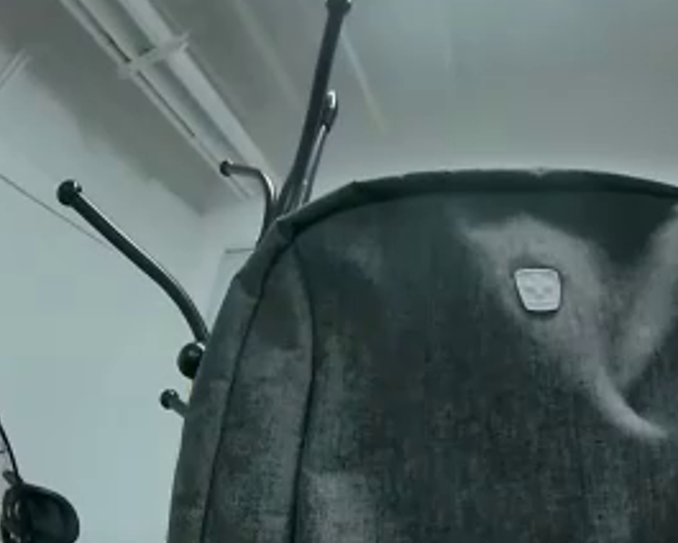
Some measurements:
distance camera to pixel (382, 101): 7.3ft.
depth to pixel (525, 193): 0.7ft.
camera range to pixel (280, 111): 8.2ft.
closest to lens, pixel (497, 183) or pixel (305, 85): Pixel (497, 183).
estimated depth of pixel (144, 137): 7.0ft.
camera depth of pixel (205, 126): 6.4ft.
